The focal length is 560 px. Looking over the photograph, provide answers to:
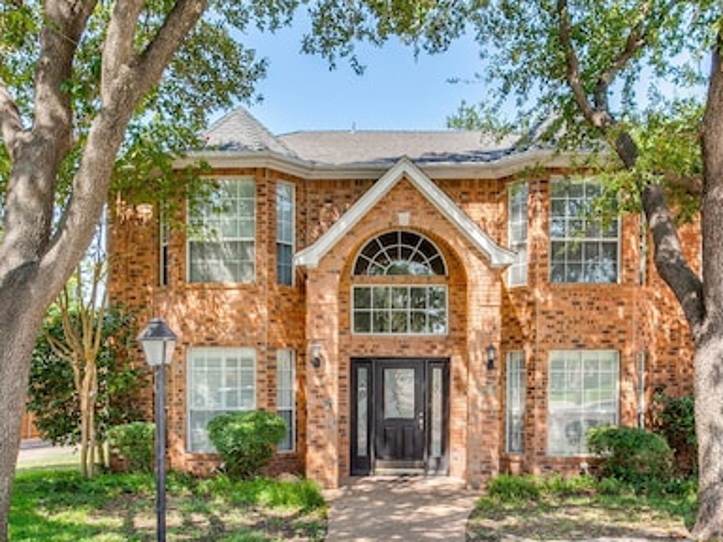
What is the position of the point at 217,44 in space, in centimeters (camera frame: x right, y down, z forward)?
(-247, -393, 1048)

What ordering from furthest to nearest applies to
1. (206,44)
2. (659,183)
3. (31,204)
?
(206,44)
(659,183)
(31,204)

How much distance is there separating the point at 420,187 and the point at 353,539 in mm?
6295

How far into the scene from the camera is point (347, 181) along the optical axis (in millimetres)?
12219

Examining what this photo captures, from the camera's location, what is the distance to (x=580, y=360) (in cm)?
1082

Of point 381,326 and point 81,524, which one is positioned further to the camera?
point 381,326

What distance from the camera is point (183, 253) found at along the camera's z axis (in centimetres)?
1178

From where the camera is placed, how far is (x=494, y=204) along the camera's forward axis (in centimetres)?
1176

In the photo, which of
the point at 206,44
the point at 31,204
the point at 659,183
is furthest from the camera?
the point at 206,44

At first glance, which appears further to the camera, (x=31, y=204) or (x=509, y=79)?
(x=509, y=79)

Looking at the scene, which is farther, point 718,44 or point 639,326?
point 639,326

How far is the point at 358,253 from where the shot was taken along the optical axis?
11579 mm

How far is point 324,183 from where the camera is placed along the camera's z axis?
40.3 ft

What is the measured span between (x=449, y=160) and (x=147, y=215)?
6.46m

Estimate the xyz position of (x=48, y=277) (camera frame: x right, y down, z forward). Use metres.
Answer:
(-2.88, 0.09, 5.45)

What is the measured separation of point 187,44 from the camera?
33.8 feet

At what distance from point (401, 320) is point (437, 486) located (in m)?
3.35

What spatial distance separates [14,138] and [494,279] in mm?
7467

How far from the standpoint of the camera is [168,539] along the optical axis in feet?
23.8

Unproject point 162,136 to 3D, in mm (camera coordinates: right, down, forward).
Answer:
(-3320, -2232, 10048)

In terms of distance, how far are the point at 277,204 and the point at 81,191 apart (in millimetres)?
6486

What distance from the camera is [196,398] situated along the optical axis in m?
11.5

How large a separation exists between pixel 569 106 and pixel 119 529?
9.03 meters
